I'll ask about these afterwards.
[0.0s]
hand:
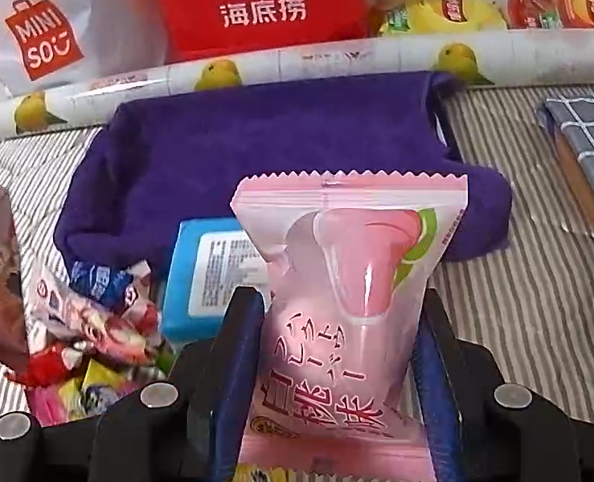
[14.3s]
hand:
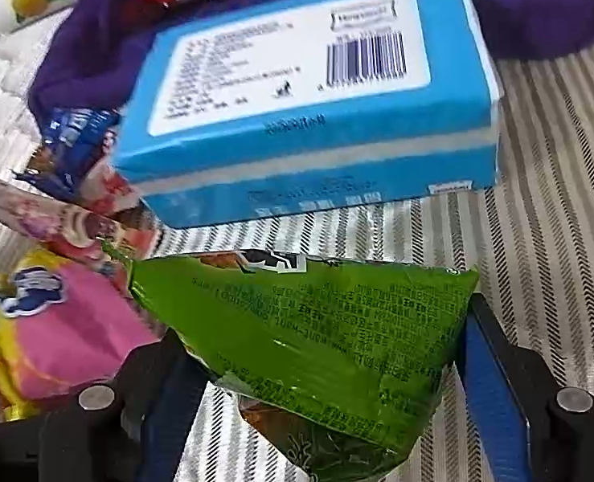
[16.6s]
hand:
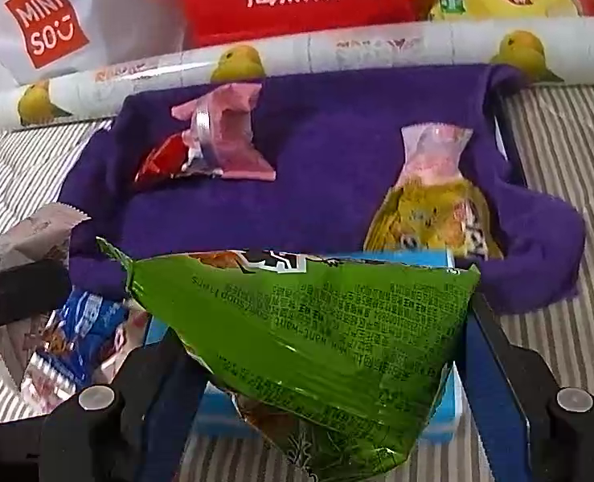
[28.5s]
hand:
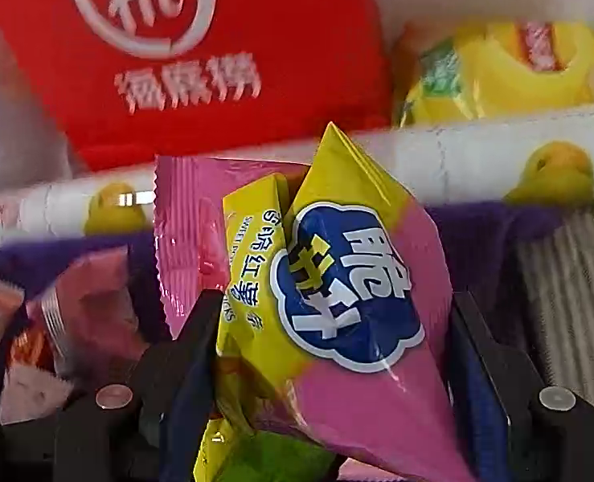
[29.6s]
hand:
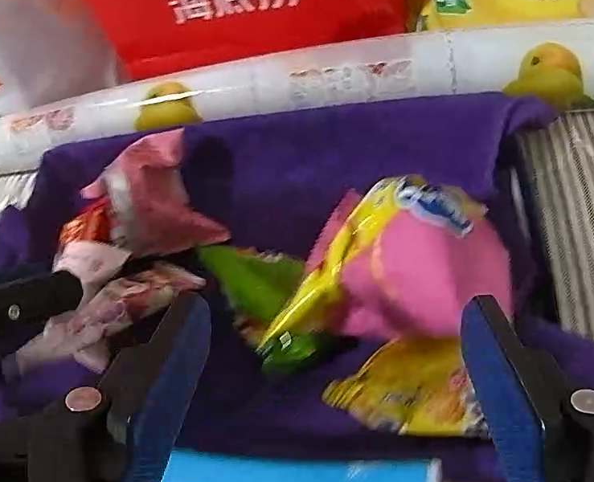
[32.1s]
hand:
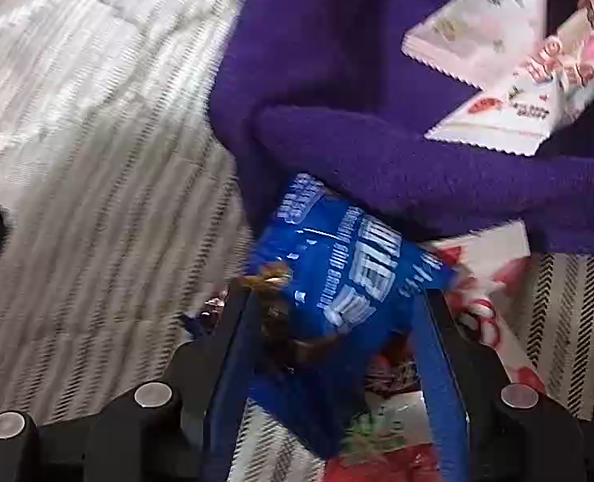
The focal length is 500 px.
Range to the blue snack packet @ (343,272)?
~12.4 cm.

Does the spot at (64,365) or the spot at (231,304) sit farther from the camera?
The spot at (64,365).

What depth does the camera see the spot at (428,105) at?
~16.5 cm.

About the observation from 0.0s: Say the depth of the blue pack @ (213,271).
~30.9 cm.

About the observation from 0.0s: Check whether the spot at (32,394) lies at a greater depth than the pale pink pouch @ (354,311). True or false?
True.

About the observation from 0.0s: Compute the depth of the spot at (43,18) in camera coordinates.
~47.3 cm.

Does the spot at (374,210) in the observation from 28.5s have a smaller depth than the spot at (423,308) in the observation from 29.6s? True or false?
True.

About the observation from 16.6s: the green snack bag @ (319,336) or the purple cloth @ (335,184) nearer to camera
The green snack bag.

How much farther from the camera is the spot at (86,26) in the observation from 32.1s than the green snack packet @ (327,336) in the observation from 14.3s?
13.5 cm.

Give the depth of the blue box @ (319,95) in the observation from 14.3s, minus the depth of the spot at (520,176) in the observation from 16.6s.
-12.4 cm.

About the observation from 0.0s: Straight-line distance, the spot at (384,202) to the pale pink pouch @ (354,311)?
~2.3 cm.

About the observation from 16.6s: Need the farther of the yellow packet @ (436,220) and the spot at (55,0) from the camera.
The spot at (55,0).

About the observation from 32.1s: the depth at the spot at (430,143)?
~12.3 cm.

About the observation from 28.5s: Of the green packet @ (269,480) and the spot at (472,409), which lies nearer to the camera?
The spot at (472,409).

